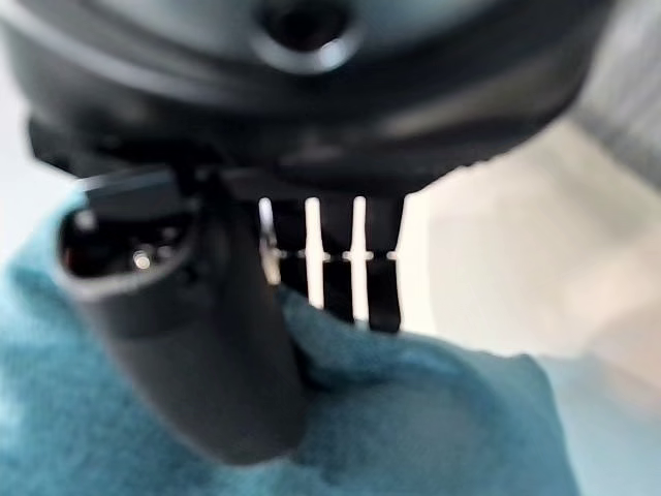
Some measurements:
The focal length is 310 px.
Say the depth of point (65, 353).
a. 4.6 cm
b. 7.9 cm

b. 7.9 cm

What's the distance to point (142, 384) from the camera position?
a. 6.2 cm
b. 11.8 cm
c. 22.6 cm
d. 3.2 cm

a. 6.2 cm

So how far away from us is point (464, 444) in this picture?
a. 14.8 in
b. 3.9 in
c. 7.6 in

b. 3.9 in

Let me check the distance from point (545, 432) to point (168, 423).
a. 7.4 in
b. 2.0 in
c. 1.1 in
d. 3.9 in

d. 3.9 in

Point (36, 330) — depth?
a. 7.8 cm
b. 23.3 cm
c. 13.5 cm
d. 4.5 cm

a. 7.8 cm

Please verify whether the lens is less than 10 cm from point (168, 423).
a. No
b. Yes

b. Yes

